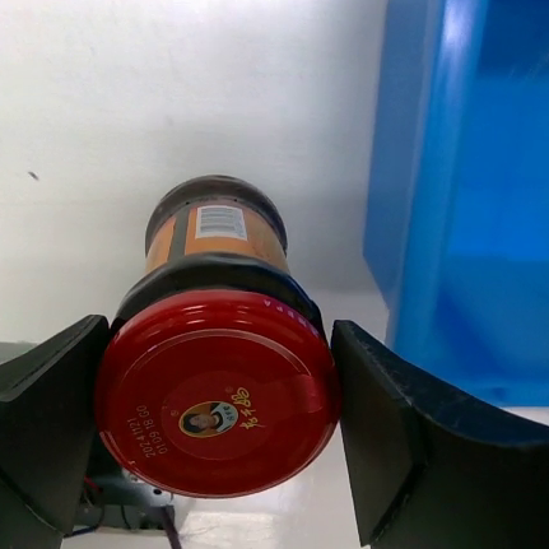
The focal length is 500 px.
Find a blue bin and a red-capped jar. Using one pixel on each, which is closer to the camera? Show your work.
Blue bin: pixel (508, 246), depth ≈ 26.4 cm
Red-capped jar: pixel (217, 401), depth ≈ 12.1 cm
Compare the depths: 12.1 < 26.4
Closer: red-capped jar
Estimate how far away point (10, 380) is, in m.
0.095
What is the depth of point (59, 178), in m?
0.258
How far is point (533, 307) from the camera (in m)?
0.226
